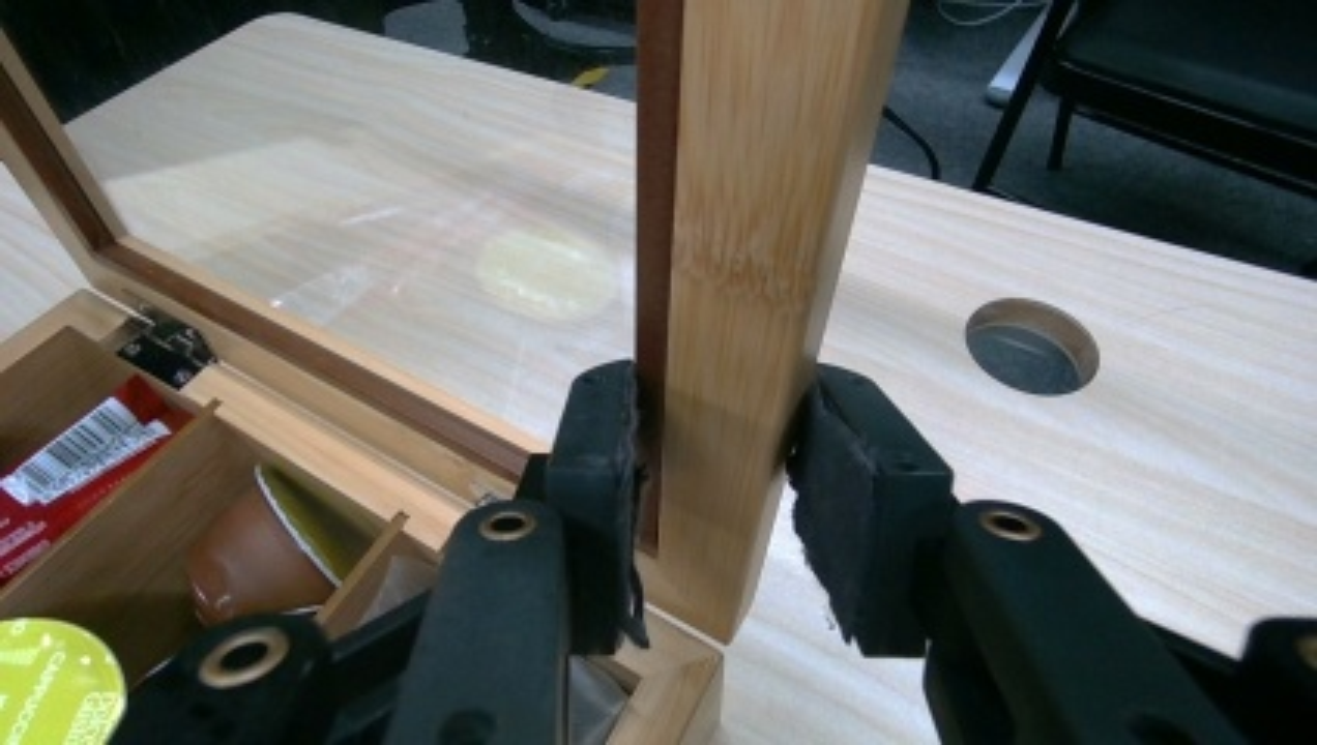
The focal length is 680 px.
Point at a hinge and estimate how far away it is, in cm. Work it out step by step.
Pixel: (166, 349)
Opposite edges: (155, 377), (185, 323)
Size in the image = √((185 − 155)² + (377 − 323)²) = 62 px
Real size ≈ 1.8 cm
Depth = focal length × real size / size in the image = 680 × 1.8 / 62 = 19.7 cm
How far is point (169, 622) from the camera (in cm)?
19.0
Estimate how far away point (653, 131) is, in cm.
6.6
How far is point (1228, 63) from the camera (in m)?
0.722
